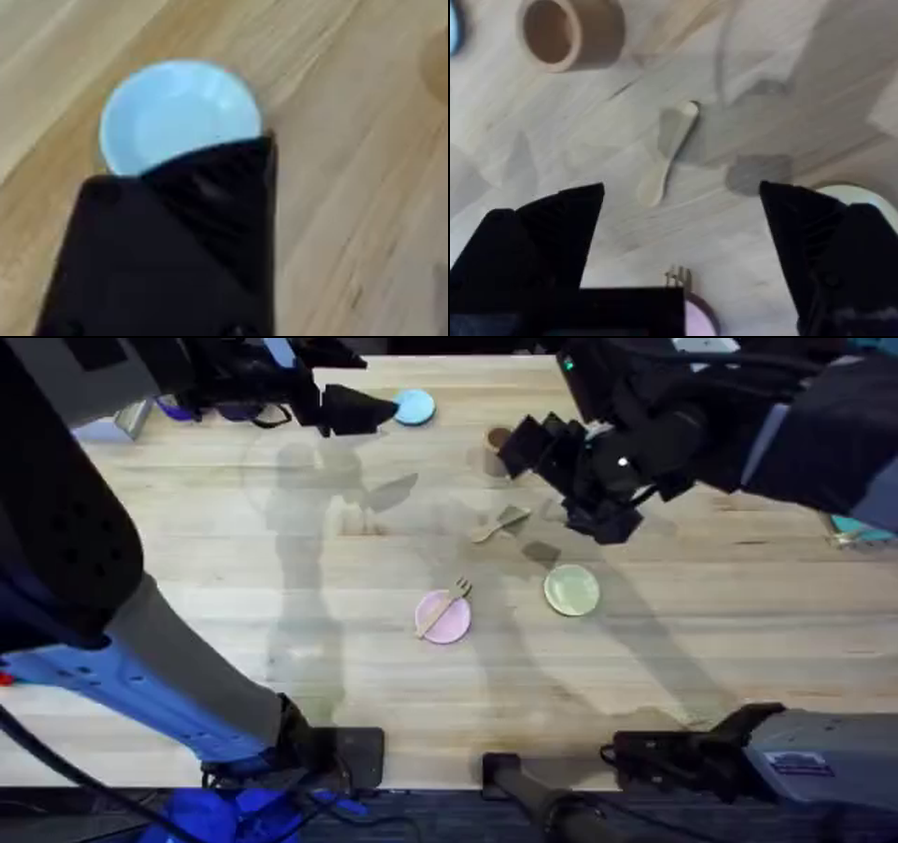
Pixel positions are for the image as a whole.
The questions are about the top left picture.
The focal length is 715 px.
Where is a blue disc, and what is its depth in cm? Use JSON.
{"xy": [177, 112], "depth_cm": 37.2}
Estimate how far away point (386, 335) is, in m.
0.325
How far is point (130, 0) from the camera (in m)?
0.412
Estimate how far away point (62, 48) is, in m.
0.391
